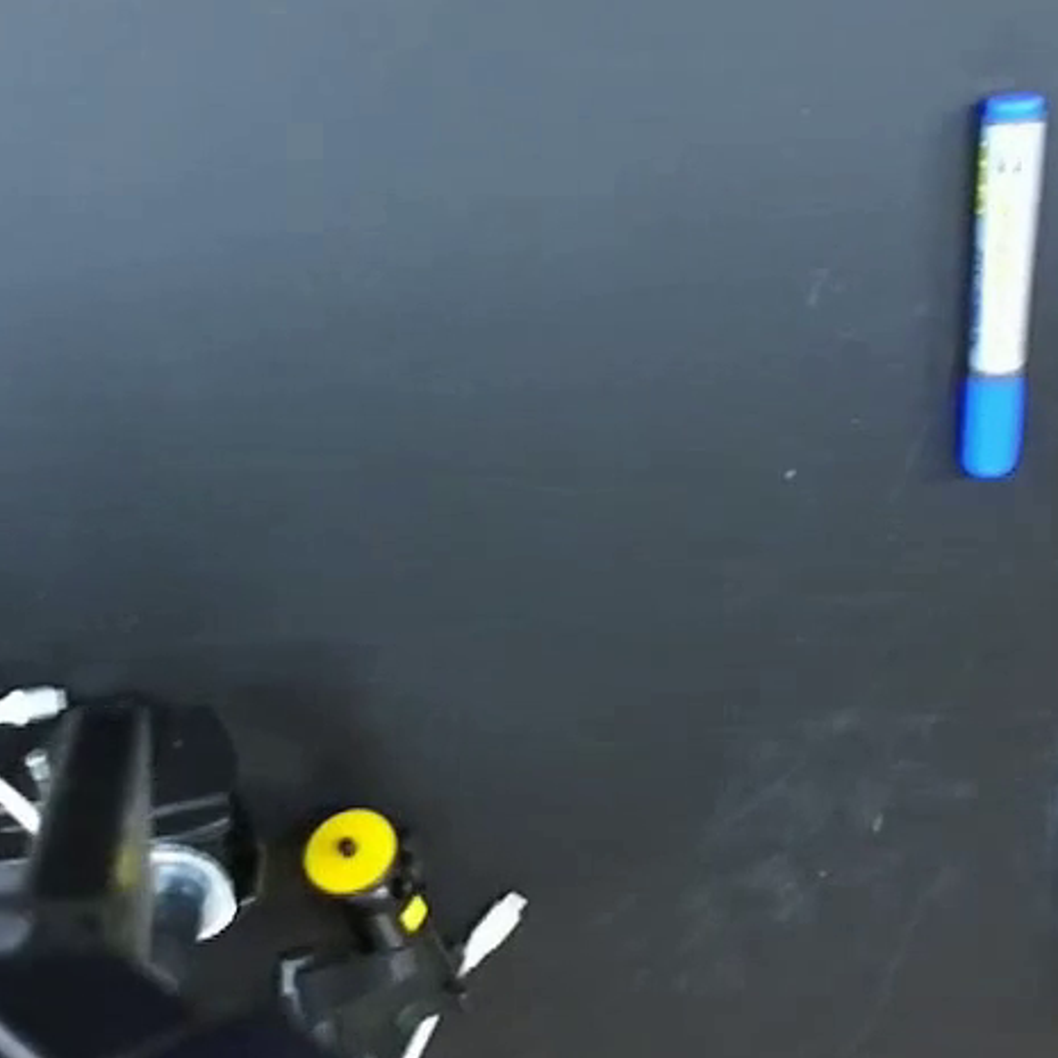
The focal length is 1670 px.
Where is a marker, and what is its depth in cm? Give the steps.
Pixel: (1009, 130)
Endpoints: (991, 479), (1014, 93)
Size in the image = √((1014 - 991)² + (479 - 93)²) = 387 px
Real size ≈ 13.3 cm
Distance = focal length × real size / size in the image = 1670 × 13.3 / 387 = 57.4 cm
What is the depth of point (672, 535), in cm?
60.4
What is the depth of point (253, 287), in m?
0.557
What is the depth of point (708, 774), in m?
0.645
